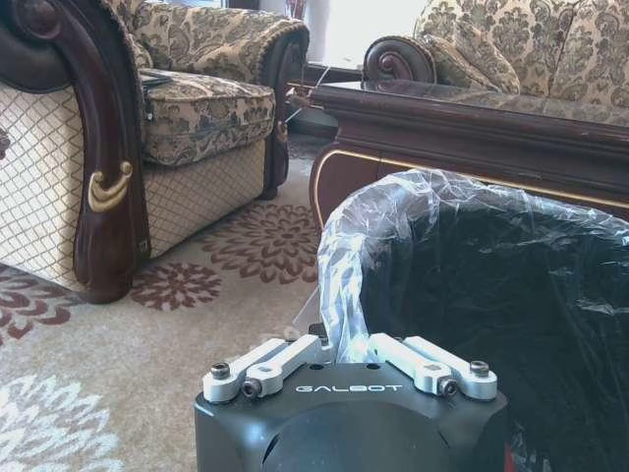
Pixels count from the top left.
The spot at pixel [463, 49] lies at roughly 174.4 centimeters from the camera.
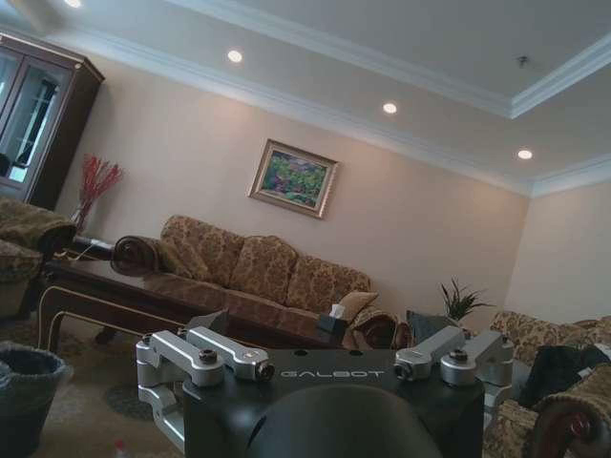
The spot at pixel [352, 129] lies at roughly 410.5 centimeters from the camera.
